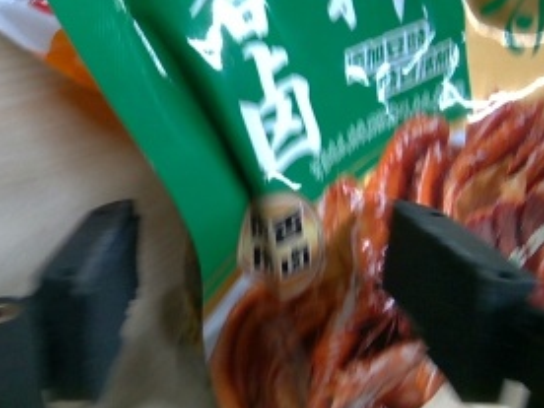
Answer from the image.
Q1. Find the distance between the surface at 501,276 and the camera. Measure in centimeters.
A1. Relative to the camera, the surface at 501,276 sits at a depth of 7.4 cm.

Q2. Is the surface at 146,123 at a shallower depth than the surface at 127,397? Yes or no?
A2. Yes.

Q3. From where this photo was taken, how far away is the surface at 278,28 (centimeters)?
A3. Seen from the camera, the surface at 278,28 lies at a depth of 9.9 cm.

Q4. the depth at the surface at 18,288 (centimeters)?
A4. The distance from the camera to the surface at 18,288 is 11.8 cm.

Q5. I wonder if the surface at 274,243 is further away from the camera than the surface at 113,351. Yes or no?
A5. Yes.

Q6. How far would I have to move to get from the surface at 146,123 to the surface at 127,397 in a straight line (centimeters)?
A6. The surface at 146,123 and the surface at 127,397 sit about 8.0 cm from each other.

Q7. How long would a straight line from the surface at 274,243 to the surface at 278,28 be (centimeters)?
A7. Going straight from the surface at 274,243 to the surface at 278,28 covers 5.0 cm.

Q8. Could you work out the distance between the surface at 18,288 and the surface at 113,351 (centimeters)?
A8. The real-world distance between the surface at 18,288 and the surface at 113,351 is approximately 5.8 cm.

